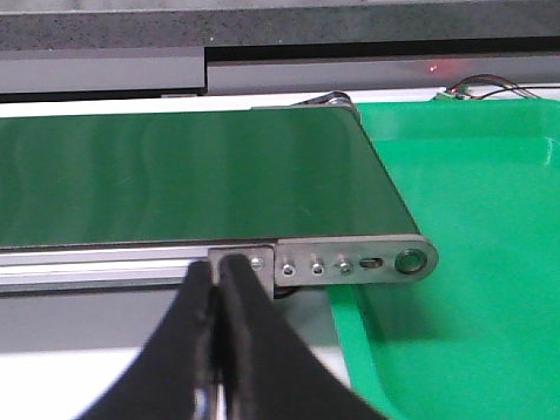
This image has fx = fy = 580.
Checking the green tray at (476, 264) against the belt at (100, 176), the one nearer my gripper is the belt.
